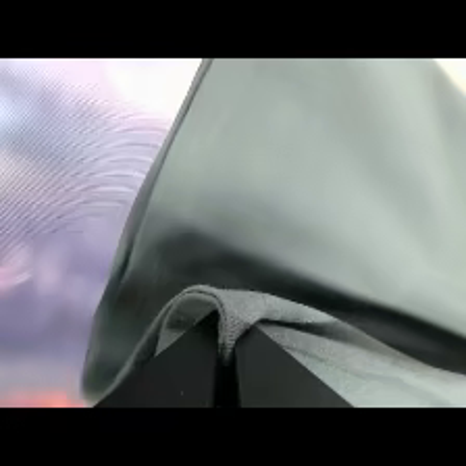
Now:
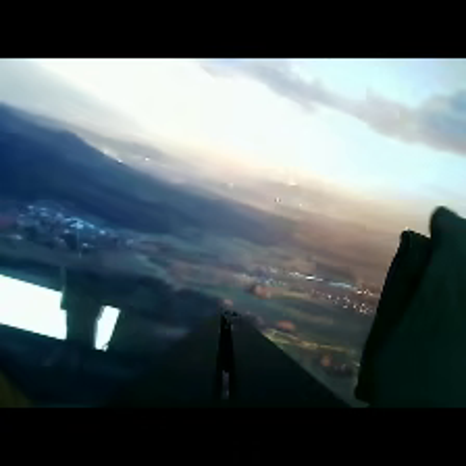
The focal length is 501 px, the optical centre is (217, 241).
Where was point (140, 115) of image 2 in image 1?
out of view
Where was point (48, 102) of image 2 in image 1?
out of view
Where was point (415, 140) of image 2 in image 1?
out of view
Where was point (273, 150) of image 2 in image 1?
out of view
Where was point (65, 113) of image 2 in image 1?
out of view
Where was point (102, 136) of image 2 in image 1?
out of view
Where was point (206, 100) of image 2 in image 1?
out of view
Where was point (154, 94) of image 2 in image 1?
out of view
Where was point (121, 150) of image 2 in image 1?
out of view
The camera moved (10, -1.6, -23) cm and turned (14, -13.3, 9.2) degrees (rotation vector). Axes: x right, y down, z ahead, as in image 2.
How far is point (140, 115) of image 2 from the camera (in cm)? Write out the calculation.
In image 1: out of view, so can't triangulate
Depth by eye ≈ 47.3 cm
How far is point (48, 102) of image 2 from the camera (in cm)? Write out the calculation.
In image 1: out of view, so can't triangulate
Depth by eye ≈ 45.0 cm
